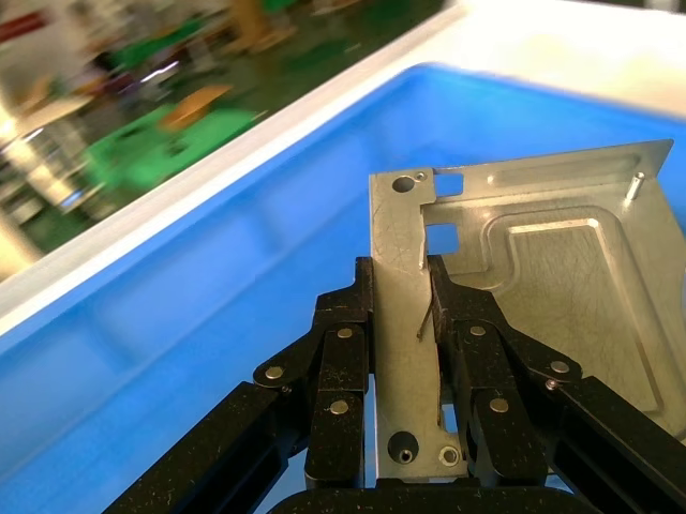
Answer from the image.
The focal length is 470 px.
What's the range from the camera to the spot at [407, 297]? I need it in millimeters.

153mm

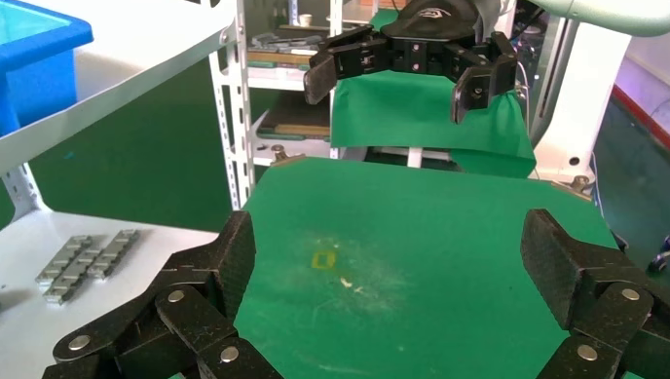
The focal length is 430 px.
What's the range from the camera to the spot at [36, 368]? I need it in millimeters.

553mm

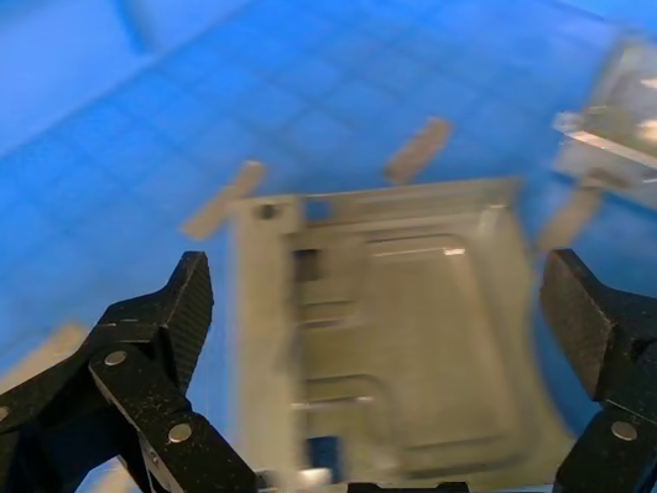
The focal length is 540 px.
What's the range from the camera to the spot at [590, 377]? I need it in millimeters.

130mm

